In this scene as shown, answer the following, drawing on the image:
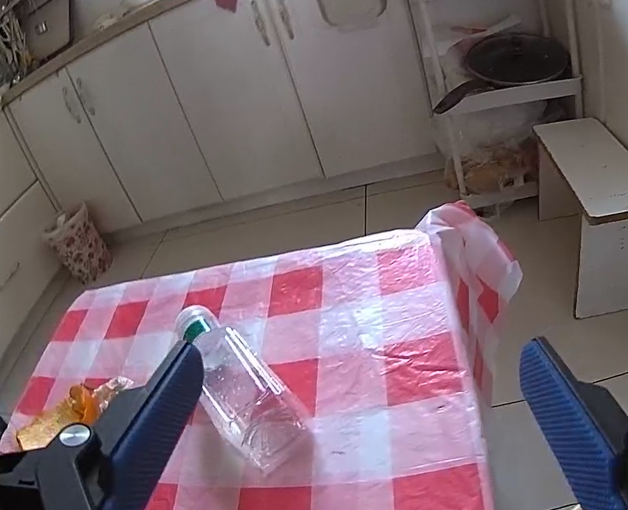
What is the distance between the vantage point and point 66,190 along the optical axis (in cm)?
148.4

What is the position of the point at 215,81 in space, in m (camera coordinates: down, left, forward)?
(-0.508, 0.301, 1.181)

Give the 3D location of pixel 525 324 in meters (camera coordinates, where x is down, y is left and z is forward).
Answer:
(0.144, -0.420, 0.780)

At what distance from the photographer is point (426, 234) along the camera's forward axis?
0.416 m

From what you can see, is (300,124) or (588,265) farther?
(300,124)

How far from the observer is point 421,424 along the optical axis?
10.59 inches

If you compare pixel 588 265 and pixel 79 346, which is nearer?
pixel 79 346

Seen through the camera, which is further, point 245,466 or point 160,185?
point 160,185

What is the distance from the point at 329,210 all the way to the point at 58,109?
3.408 feet

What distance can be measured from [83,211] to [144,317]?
1198mm

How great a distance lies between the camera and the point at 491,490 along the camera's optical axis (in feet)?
0.705

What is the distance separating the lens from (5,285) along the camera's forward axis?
4.070ft

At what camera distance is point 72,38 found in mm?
1508

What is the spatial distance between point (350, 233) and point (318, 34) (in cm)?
56.5

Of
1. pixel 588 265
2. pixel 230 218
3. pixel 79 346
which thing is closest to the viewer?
pixel 79 346

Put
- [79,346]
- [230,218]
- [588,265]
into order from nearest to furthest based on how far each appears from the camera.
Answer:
[79,346] → [588,265] → [230,218]

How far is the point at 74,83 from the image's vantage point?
3.977 ft

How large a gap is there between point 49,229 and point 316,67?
1.175 m

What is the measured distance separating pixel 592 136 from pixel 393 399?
2.587ft

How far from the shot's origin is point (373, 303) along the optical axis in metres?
0.372

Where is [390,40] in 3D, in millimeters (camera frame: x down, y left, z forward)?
(-574, -194, 1034)

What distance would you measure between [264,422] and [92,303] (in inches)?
14.64

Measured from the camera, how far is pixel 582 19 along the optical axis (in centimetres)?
70.0
